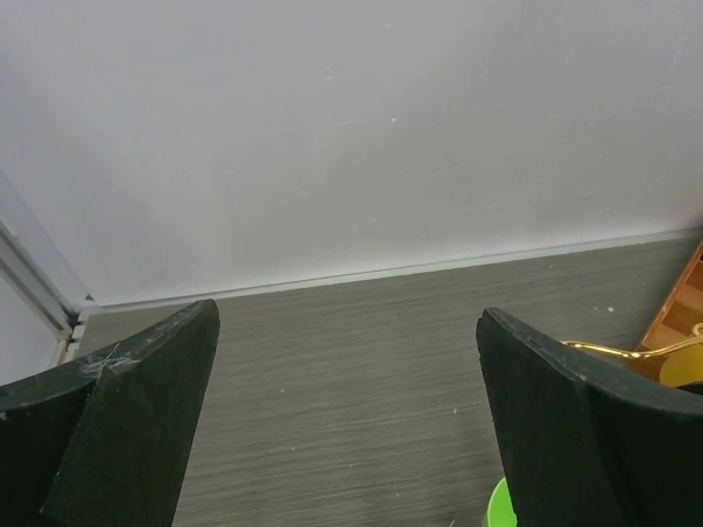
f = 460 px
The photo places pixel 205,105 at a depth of 47.0 centimeters.
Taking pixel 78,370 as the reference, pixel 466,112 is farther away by 42.5 centimeters.
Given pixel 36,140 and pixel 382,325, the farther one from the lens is pixel 382,325.
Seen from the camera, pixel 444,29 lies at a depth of 44.5 centimeters.
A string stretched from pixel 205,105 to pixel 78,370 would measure 43.6 centimeters.
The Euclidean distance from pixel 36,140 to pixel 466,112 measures 46.4 centimeters.
